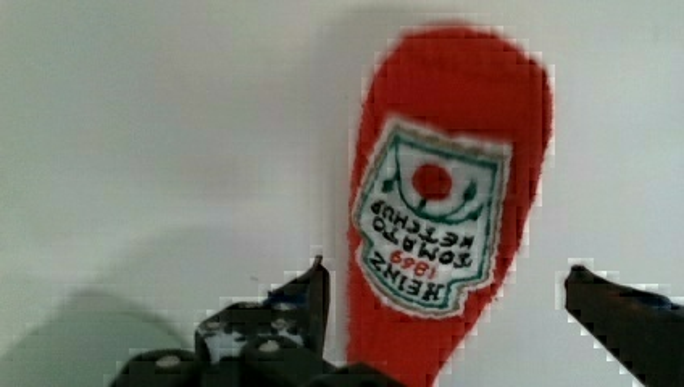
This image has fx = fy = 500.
range to point <84, 336>: 0.196 metres
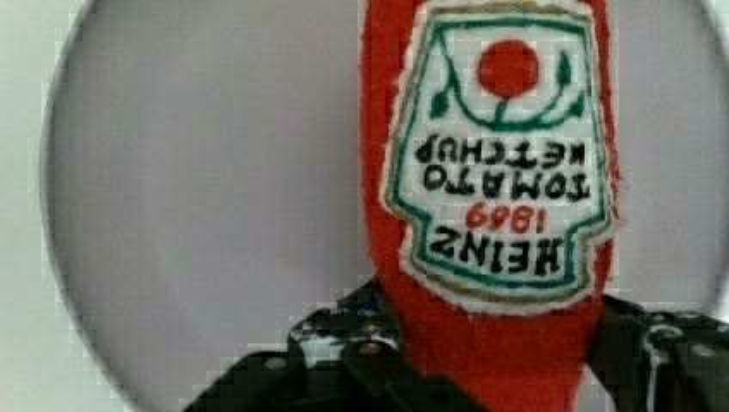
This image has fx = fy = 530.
range to point <28, 138>: 0.176 metres
